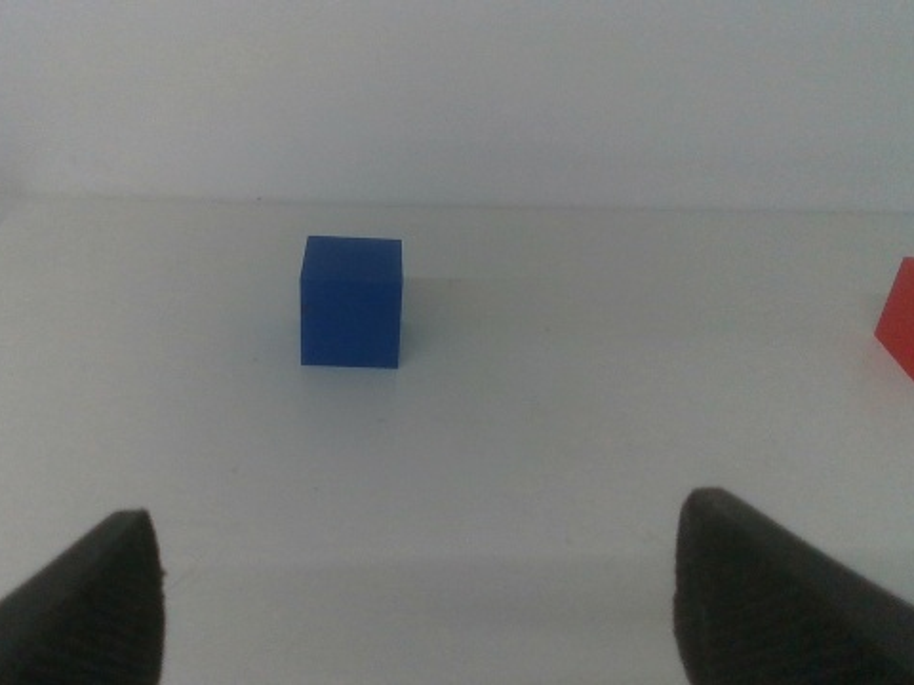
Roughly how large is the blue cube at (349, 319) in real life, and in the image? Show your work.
True span ~ 6.6 cm
Edge pixels: (348, 366), (353, 239)
Span in pixels = sqrt((353 - 348)**2 + (366 - 239)**2) = 127 px
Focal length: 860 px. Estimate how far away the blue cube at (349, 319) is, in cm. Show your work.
Distance from the camera = focal length * true span / span in pixels = 860 * 6.6 / 127 = 44.7 cm
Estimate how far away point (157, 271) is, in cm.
52.7
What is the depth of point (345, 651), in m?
0.291
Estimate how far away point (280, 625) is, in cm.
30.0
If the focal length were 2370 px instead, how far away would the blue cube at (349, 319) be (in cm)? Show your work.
Distance from the camera = focal length * true span / span in pixels = 2370 * 6.6 / 127 = 123.2 cm
